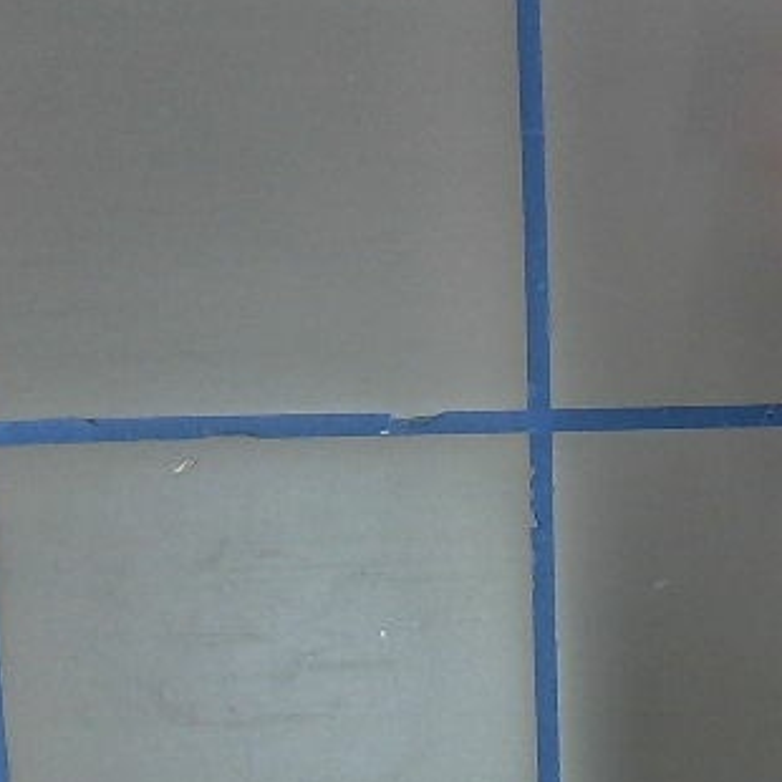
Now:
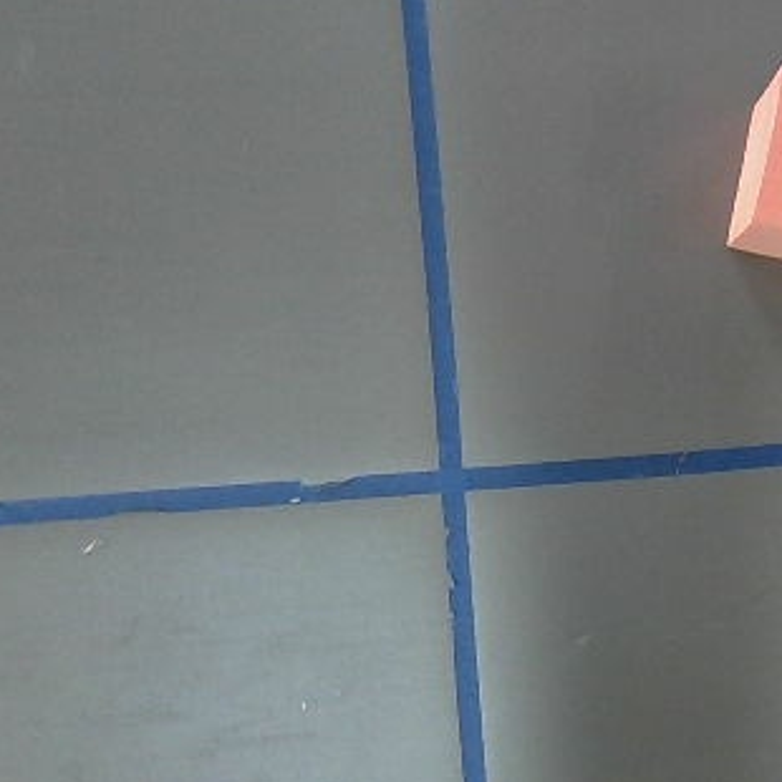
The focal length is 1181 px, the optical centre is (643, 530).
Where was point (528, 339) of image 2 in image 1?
[623, 283]
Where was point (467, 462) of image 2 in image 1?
[556, 404]
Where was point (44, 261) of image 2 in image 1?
[148, 181]
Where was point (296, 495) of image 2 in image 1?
[385, 427]
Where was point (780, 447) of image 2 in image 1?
out of view
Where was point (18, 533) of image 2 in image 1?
[112, 451]
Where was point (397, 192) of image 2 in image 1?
[501, 129]
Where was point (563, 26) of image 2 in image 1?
out of view
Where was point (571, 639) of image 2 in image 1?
[648, 584]
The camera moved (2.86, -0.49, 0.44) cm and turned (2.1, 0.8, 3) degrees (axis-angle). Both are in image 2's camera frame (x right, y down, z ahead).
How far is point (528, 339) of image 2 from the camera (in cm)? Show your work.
Same point in image 1: (623, 283)
Lens distortion: small
Without the rotation = (623, 283) rotated by (-2.1, -0.8, -3) degrees = (595, 330)
Parallax in x = 595 - 528 = 67 px
Pixels from centre = 595 - 643 = -48 px
Depth = (focal length * move right - pixels from centre * move ahead) / parallax = (1181 * 2.86 - (-48) * 0.44) / 67 = (3377.66 - (-21.12)) / 67 = 3398.78 / 67 = 50.7 cm
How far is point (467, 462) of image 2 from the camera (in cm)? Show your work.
Same point in image 1: (556, 404)
Lens distortion: small
Without the rotation = (556, 404) rotated by (-2.1, -0.8, -3) degrees = (534, 453)
Parallax in x = 534 - 467 = 67 px
Pixels from centre = 534 - 643 = -109 px
Depth = (focal length * move right - pixels from centre * move ahead) / parallax = (1181 * 2.86 - (-109) * 0.44) / 67 = (3377.66 - (-47.96)) / 67 = 3425.62 / 67 = 51.1 cm
